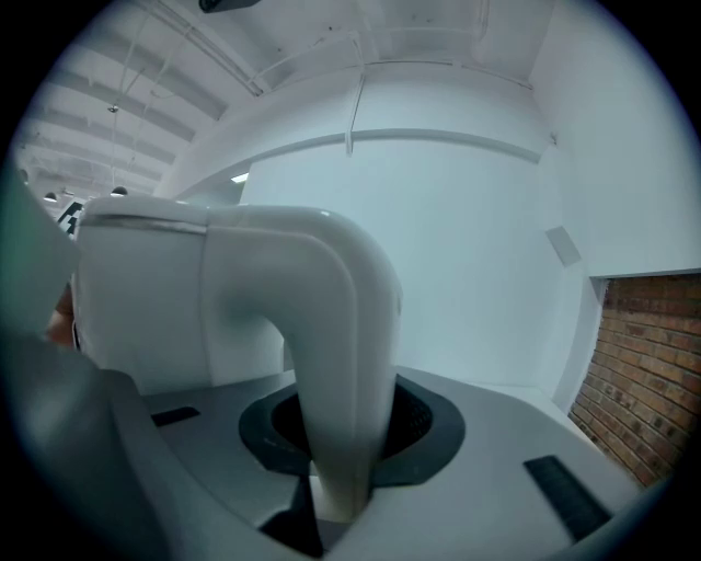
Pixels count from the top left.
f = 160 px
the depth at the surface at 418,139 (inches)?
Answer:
approx. 30.8 inches
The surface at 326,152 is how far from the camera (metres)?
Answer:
approx. 0.961 metres
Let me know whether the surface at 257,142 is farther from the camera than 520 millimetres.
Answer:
yes
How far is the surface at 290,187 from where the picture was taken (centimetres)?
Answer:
approx. 103.7 centimetres
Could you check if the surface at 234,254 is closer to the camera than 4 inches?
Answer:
yes
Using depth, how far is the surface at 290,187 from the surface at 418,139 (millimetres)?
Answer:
approx. 899 millimetres
